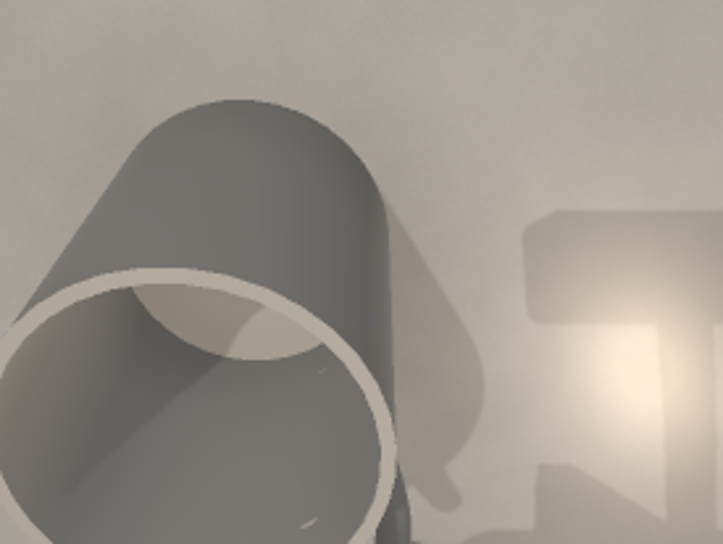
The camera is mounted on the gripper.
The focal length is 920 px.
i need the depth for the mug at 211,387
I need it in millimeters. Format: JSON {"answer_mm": 264}
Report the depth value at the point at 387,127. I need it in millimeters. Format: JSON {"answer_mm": 255}
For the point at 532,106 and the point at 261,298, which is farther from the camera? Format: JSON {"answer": "point at 532,106"}
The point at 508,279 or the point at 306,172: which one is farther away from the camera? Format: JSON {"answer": "point at 508,279"}
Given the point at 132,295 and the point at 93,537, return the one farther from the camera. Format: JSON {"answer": "point at 132,295"}
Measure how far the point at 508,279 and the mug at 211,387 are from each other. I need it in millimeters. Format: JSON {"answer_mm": 92}
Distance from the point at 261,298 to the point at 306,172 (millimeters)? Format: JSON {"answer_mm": 64}
